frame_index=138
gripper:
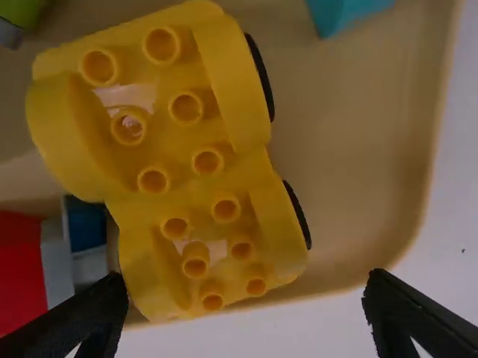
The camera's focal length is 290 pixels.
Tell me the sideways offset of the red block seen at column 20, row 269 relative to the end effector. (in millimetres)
To line the gripper up with the red block seen at column 20, row 269, it needs to move 73 millimeters to the left.
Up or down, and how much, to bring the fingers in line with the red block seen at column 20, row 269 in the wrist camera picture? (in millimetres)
The vertical component of the red block seen at column 20, row 269's offset from the gripper axis, in the wrist image, is 6 millimeters up.
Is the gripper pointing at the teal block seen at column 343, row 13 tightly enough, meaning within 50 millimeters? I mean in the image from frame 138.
no
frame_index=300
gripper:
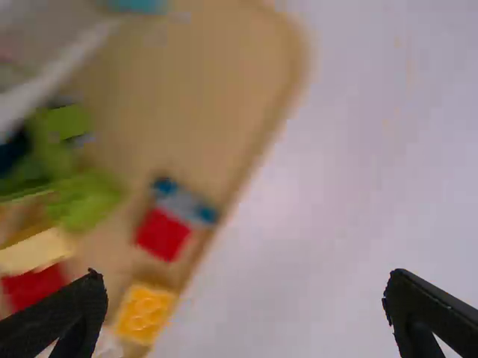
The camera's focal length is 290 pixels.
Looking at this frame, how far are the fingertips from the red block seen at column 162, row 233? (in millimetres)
The gap from the gripper tips to the red block seen at column 162, row 233 is around 130 millimeters.
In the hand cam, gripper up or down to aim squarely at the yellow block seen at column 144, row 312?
To face the yellow block seen at column 144, row 312 head-on, the arm should shift in its camera frame down.
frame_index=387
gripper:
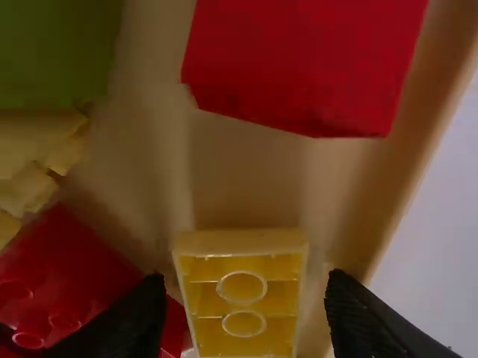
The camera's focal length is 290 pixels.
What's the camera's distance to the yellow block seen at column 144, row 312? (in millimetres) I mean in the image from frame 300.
The range from the camera to the yellow block seen at column 144, row 312 is 233 millimeters.
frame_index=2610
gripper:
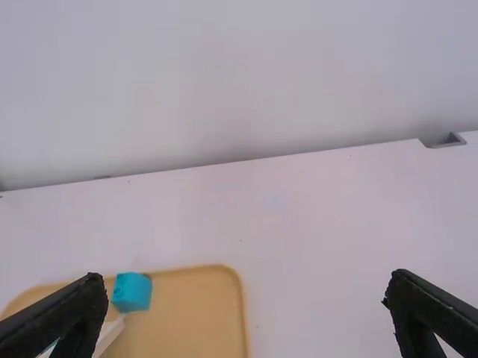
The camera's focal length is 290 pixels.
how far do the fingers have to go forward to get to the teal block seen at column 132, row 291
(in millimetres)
Along where the gripper points, the separation between its tips and the teal block seen at column 132, row 291 is 154 millimeters.
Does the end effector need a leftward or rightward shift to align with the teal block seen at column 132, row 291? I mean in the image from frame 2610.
Relative to the gripper, the teal block seen at column 132, row 291 is on the left.
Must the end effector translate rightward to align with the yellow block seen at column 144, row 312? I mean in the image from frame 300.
no
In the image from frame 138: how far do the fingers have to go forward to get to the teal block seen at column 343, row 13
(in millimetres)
Projected onto the approach axis, the distance from the fingertips to the teal block seen at column 343, row 13 comes to 24 millimeters.
